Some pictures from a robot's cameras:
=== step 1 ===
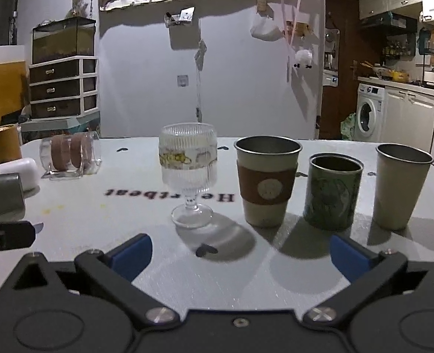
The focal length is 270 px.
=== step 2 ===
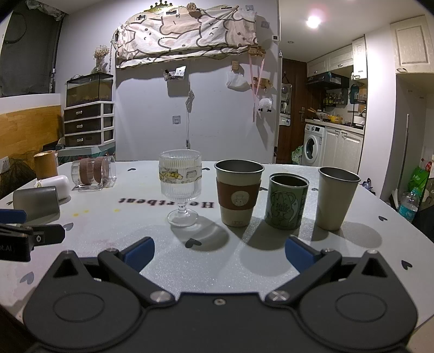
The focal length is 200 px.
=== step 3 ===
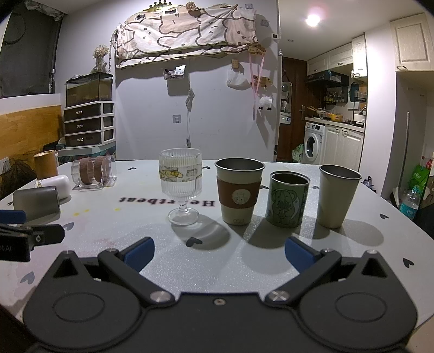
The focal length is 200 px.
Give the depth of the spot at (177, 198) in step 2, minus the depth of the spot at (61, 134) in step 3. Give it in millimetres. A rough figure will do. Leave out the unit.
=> -921
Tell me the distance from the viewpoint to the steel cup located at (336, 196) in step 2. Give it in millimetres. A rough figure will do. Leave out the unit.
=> 302
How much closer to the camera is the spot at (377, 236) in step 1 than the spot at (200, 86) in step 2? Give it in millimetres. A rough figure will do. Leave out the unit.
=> 924
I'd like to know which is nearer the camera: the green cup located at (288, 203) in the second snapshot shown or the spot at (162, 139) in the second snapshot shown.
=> green cup located at (288, 203) in the second snapshot shown
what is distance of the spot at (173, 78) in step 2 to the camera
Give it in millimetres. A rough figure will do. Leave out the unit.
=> 1207
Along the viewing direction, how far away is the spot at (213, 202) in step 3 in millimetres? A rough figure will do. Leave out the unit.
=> 434
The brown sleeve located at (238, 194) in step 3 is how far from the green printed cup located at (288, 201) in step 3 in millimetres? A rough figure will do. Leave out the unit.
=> 86
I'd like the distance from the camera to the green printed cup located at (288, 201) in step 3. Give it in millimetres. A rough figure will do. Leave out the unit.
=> 326
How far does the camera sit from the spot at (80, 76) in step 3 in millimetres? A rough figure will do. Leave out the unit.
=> 968
